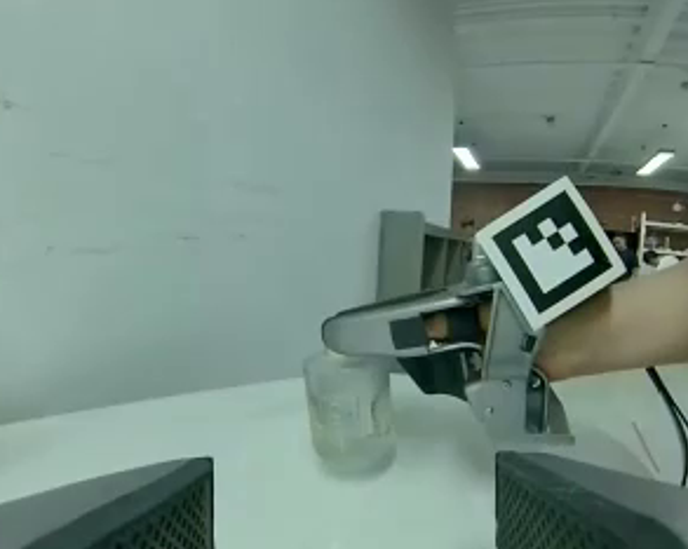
Is the spot @ <353, 409> farther from the camera than pixel <571, 144>? Answer yes or no.
=> No
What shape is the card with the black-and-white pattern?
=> The patterned card is square.
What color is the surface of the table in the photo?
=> The table has a white surface.
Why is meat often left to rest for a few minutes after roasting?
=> Resting helps the meat hold on to its juices when it is cut.
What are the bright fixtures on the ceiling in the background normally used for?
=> They are normally used to light up the room.
